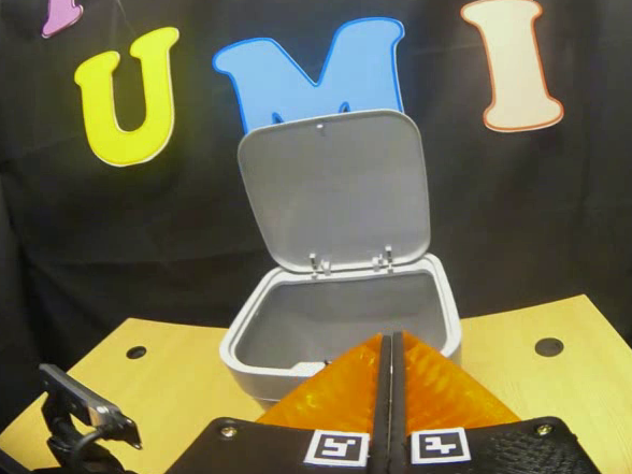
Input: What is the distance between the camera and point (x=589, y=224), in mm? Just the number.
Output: 536
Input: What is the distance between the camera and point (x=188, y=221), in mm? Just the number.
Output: 703
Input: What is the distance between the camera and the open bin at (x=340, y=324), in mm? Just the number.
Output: 439
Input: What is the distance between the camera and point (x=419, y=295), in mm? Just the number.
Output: 387
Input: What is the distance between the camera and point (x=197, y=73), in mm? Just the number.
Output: 566
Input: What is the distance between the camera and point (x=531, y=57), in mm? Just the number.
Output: 450
